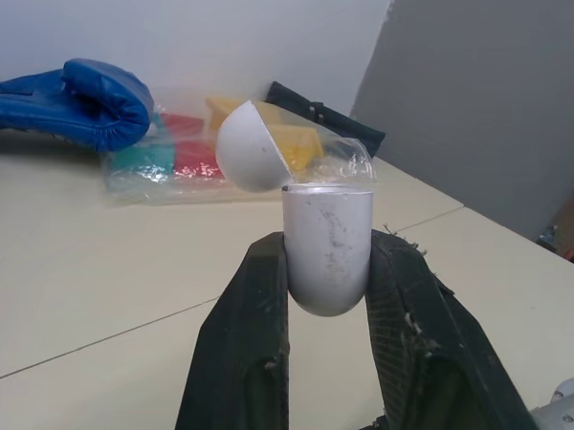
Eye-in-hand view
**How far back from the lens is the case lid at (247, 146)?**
92 mm

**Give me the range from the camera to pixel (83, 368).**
236 mm

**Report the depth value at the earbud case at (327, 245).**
80 mm

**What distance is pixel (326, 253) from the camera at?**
80 mm

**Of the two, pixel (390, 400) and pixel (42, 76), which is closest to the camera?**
pixel (390, 400)

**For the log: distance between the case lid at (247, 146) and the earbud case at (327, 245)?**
32 mm

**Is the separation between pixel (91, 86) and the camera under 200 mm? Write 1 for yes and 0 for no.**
0

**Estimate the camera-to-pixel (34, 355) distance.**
235 mm

